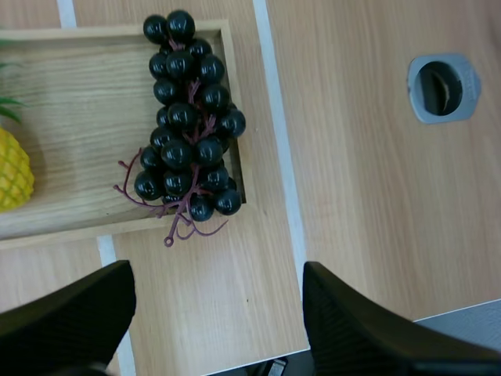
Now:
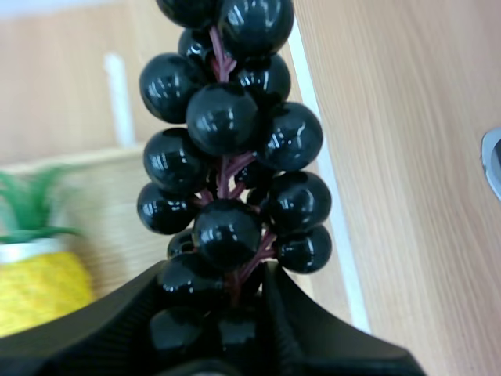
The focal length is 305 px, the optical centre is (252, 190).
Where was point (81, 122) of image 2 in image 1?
out of view
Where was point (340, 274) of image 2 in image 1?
[279, 173]
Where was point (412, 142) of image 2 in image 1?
[351, 60]
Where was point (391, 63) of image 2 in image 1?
out of view
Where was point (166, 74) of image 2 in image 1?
moved
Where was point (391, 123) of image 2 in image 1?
[333, 40]
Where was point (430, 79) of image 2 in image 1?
[372, 3]
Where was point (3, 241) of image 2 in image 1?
out of view
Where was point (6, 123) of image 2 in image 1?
out of view
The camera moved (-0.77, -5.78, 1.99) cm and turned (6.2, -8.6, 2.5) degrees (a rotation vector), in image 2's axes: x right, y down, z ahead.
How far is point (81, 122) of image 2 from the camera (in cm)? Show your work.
In image 1: out of view, so can't triangulate
Depth ≈ 27.1 cm
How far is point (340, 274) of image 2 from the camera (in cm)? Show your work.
In image 1: (279, 173)
Lens distortion: small
With the camera's turn undone = (279, 173) rotated by (-6.2, 8.6, -2.5) degrees = (326, 204)
Shift in y = 204 − 274 = -70 px
Pixels from centre = 204 − 190 = 14 px
Depth = (focal length × move down − pixels from centre × move ahead) / shift = (305 × (-5.78) − 14 × 1.99) / (-70) = (-1762.9 − 27.86) / (-70) = -1790.76 / (-70) = 25.6 cm
